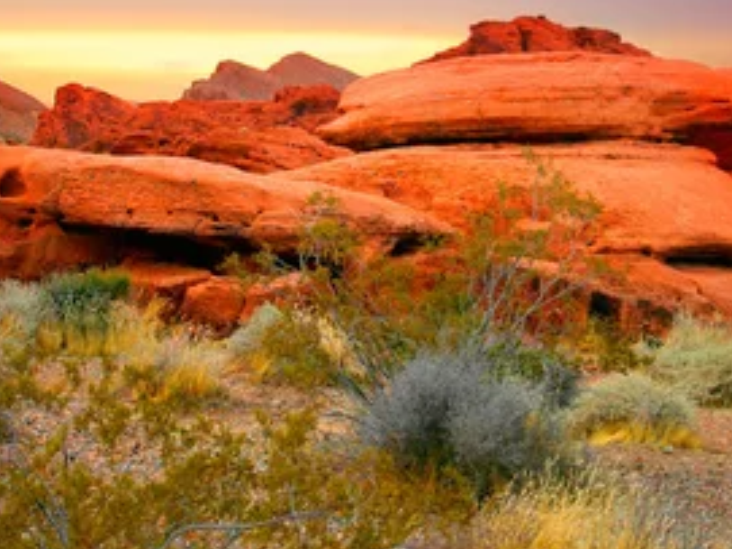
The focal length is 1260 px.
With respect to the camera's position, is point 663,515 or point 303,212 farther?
point 303,212

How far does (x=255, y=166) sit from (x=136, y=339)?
11.3 meters

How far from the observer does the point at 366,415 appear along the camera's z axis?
27.5 feet

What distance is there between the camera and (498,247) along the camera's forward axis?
10.7m

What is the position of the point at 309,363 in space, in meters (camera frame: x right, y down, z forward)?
(-0.41, 0.65, 9.28)

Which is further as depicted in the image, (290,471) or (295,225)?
(295,225)

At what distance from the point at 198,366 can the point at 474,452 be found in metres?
4.59

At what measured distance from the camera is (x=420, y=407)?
304 inches

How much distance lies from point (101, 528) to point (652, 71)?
19.7 meters

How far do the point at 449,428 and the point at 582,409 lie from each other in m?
3.20

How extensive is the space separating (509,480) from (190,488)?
3.37 metres

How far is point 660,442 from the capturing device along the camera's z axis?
389 inches

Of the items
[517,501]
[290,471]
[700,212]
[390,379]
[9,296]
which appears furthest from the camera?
[700,212]

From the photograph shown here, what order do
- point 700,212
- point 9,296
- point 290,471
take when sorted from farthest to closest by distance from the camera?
point 700,212 → point 9,296 → point 290,471

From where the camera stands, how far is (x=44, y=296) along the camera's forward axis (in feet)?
47.0

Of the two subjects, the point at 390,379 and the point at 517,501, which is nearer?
the point at 517,501

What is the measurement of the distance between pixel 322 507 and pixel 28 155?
14.1 m

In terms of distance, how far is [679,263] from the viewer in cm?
1900

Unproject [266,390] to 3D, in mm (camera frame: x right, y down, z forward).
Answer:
(-932, 1077, 11884)

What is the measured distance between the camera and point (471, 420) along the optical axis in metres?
7.32

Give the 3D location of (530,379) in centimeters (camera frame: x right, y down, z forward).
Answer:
(132, 84, 1017)

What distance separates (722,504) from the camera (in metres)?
8.01

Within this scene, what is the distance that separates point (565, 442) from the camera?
8.30 metres
